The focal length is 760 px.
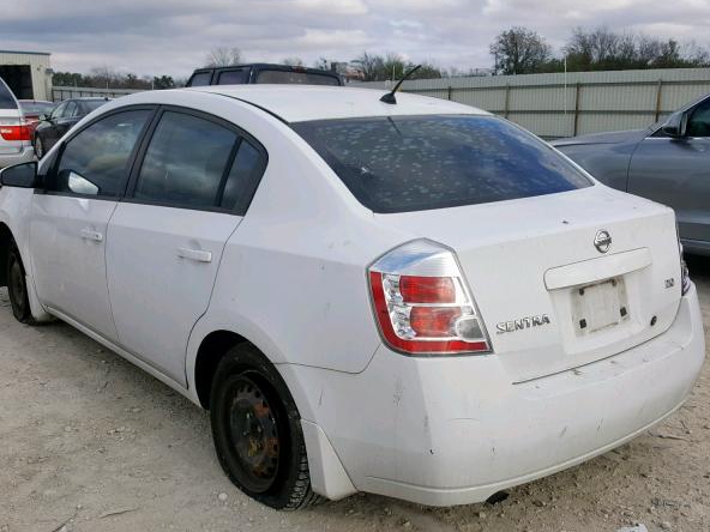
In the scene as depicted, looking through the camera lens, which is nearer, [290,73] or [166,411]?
[166,411]

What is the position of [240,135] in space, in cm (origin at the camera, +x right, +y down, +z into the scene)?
(-46, -53, 308)

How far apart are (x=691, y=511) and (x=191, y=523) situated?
6.21ft

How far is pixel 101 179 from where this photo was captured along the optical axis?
155 inches

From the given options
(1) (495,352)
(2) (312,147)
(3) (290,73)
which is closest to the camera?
(1) (495,352)

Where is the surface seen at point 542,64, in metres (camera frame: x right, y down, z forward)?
(10.98, -11.83, 44.69)

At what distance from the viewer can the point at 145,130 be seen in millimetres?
3676

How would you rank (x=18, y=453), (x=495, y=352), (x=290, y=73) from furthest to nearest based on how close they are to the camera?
1. (x=290, y=73)
2. (x=18, y=453)
3. (x=495, y=352)

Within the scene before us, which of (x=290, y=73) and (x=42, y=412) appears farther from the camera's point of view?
(x=290, y=73)

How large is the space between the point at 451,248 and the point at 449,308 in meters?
0.19

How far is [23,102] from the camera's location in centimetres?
2498

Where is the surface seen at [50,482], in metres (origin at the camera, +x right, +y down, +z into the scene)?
(-1.26, 0.90, 3.14)

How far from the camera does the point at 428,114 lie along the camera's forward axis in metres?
3.42

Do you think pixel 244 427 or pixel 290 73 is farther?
pixel 290 73

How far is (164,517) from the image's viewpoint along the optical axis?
9.50 ft

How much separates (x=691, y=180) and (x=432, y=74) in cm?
3198

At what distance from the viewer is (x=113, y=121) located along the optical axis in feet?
13.2

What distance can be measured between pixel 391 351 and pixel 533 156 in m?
1.45

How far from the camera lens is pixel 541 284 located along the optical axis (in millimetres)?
2488

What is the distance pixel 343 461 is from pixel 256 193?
42.0 inches

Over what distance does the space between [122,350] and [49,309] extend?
109cm

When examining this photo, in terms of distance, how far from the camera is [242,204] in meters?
2.96

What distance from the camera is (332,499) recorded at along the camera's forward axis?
8.50ft
